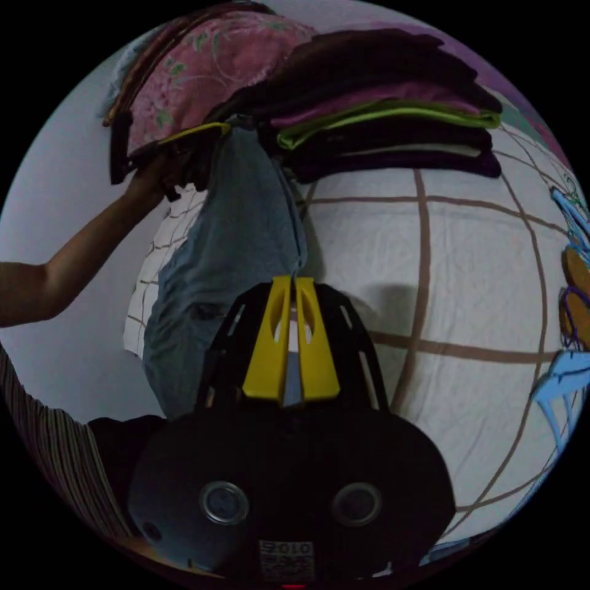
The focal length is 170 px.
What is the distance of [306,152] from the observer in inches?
10.21

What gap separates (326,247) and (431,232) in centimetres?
16.2

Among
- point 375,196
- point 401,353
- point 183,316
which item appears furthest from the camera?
point 183,316

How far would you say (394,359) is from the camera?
177 millimetres

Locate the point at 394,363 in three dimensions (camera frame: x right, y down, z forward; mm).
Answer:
(122, 71, 176)

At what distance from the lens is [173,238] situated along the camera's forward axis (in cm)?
74.6

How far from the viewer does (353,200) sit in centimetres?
26.0

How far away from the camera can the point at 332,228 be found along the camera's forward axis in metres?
0.266

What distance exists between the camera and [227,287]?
33.0cm

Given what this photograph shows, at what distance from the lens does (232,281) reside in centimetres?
32.9

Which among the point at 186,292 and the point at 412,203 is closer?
the point at 412,203

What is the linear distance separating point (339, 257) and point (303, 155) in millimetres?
231

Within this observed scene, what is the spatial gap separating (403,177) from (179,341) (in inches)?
24.99

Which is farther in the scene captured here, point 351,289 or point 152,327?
point 152,327

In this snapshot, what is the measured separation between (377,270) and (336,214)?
129 millimetres

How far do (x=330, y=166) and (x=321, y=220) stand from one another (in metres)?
0.134

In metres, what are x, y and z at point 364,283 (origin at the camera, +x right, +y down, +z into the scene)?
(0.098, -0.027, 0.220)

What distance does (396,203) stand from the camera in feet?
0.719

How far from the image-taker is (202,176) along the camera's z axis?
39.0 cm

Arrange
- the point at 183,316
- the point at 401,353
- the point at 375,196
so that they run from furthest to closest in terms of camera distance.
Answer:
the point at 183,316 → the point at 375,196 → the point at 401,353

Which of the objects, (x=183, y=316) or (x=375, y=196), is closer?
(x=375, y=196)

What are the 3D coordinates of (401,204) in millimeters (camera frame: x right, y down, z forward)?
(172, -155, 215)

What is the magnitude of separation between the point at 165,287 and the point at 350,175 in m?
0.660
